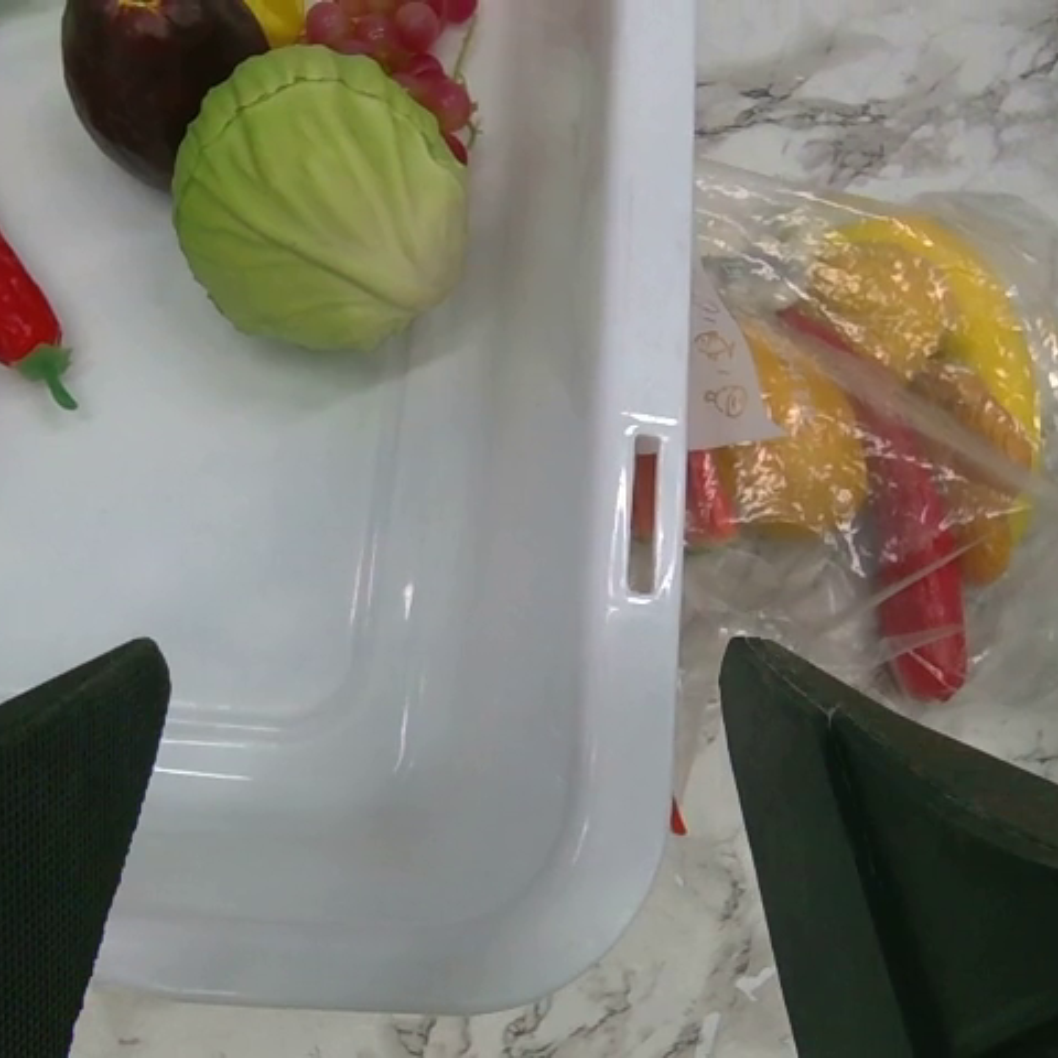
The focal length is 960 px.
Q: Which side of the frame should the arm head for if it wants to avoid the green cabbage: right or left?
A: right
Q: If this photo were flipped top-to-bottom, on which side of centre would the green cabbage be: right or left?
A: left
